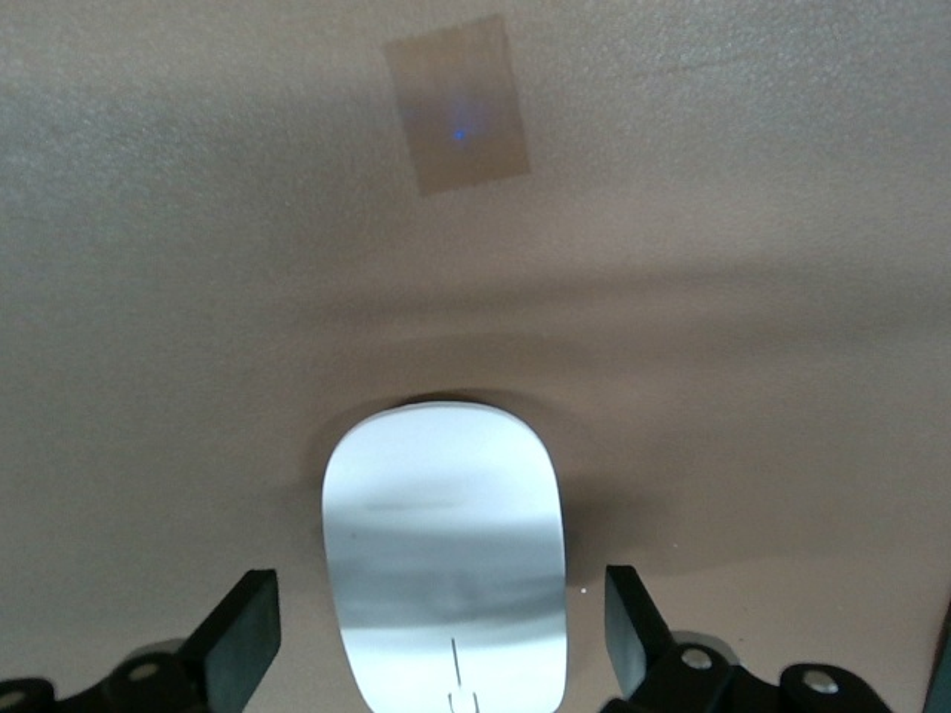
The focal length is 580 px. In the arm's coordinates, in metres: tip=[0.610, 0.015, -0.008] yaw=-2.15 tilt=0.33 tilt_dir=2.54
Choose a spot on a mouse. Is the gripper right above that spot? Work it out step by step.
Mouse: pixel (446, 550)
Spot straight below the gripper: (444, 580)
Error right in the image ≈ 0.003 m
Error up in the image ≈ 0.023 m
Image right, in the arm's axes = (cos(yaw), sin(yaw)) = (cos(-2.15), sin(-2.15)) = (-0.547, -0.837)
Image up, in the arm's axes = (-sin(yaw), cos(yaw)) = (0.837, -0.547)
Move = error right × image right + error up × image up = 0.003 × (-0.547, -0.837) + 0.023 × (0.837, -0.547) = (0.018, -0.015) m
New position = tip + move = (0.610, 0.015) + (0.018, -0.015) = (0.628, 0.000) m
Distance to move = √(0.018² + (-0.015)²) = 0.023 m
Lined up (within 0.02 m)? 0.023 ≥ 0.02, so no
